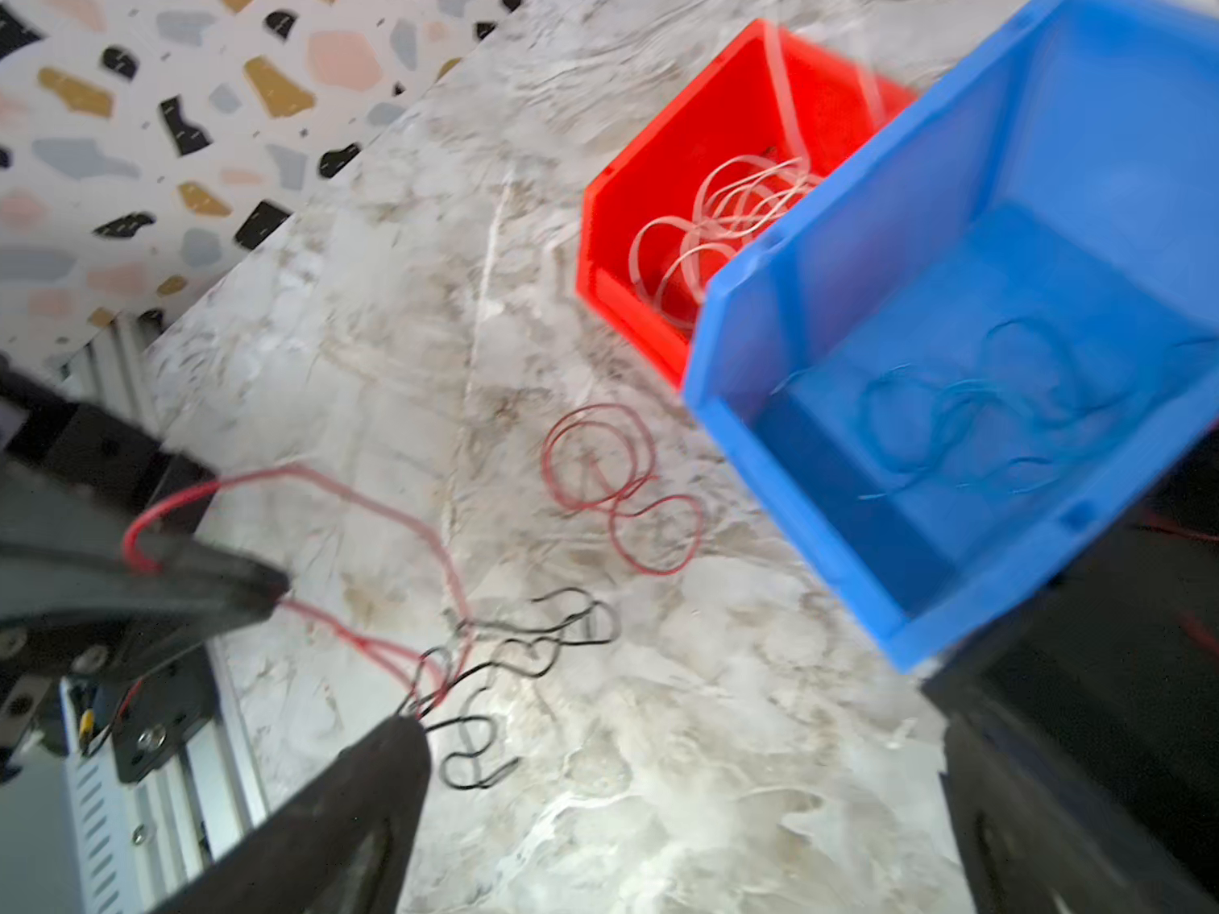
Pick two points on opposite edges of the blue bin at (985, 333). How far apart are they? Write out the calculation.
Actual size ≈ 15.4 cm
Edges: (921, 99), (1206, 427)
Size in the image = sqrt((1206 - 921)^2 + (427 - 99)^2) = 435 px
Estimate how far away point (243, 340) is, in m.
0.469
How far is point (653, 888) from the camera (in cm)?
25.7
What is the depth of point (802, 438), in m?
0.306
